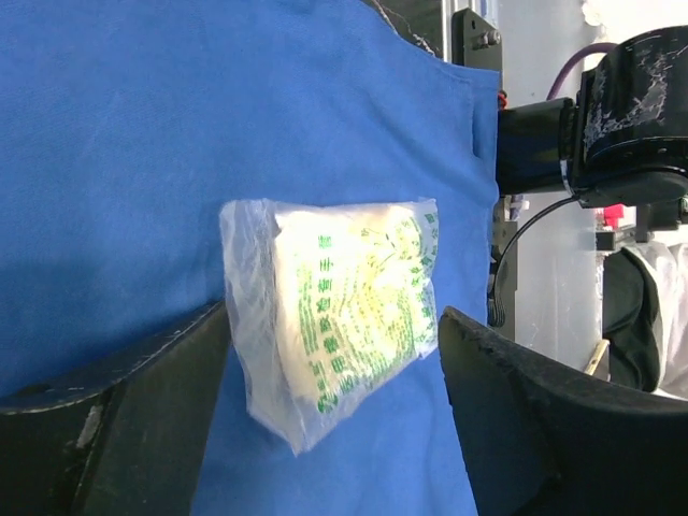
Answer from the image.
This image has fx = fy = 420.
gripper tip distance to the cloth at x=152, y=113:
0.085 metres
